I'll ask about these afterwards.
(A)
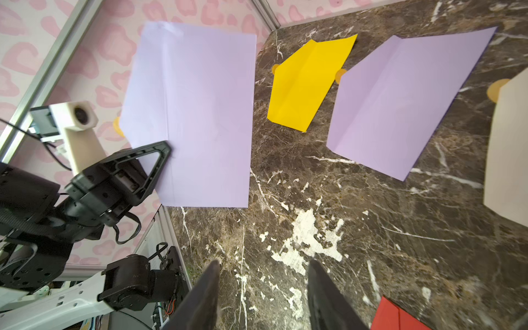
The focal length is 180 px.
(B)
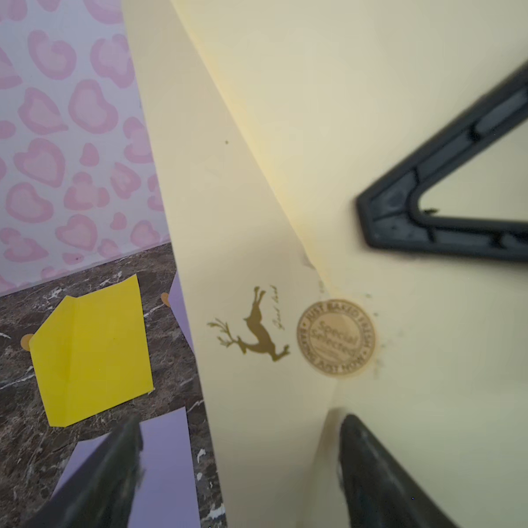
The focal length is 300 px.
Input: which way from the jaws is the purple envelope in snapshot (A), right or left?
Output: right
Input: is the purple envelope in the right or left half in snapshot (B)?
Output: left
